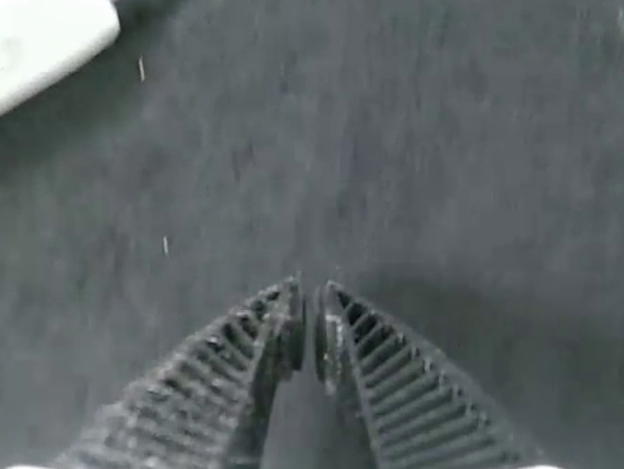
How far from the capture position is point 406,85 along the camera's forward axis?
0.478 ft

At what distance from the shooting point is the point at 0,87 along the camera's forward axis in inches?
5.73

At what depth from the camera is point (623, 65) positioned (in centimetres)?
14.1

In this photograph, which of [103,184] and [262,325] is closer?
[262,325]

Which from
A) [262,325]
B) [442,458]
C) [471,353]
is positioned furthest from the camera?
[471,353]

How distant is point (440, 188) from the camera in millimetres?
143

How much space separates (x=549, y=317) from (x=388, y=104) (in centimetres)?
6.1

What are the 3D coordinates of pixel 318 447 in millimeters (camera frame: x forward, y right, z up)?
(135, 2, -44)

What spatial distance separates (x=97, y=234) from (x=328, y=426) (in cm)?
6.8

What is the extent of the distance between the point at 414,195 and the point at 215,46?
0.06 m

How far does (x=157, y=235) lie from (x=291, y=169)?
35 mm

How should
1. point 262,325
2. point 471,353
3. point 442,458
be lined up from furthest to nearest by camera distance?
point 471,353 > point 262,325 > point 442,458

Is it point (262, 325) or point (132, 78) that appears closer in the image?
point (262, 325)

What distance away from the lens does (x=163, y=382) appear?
0.10 metres

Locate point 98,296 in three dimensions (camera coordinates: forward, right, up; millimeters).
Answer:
(148, -48, -14)

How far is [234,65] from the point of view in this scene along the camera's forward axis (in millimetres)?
151

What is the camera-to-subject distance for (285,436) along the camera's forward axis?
0.446 feet

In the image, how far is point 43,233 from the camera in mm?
151

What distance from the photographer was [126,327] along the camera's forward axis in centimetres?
14.7

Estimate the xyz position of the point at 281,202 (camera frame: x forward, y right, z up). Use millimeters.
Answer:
(146, -7, 7)

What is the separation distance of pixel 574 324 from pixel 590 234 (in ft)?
0.07

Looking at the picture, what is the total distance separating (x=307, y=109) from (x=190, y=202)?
3.5 centimetres

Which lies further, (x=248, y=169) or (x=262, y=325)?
(x=248, y=169)
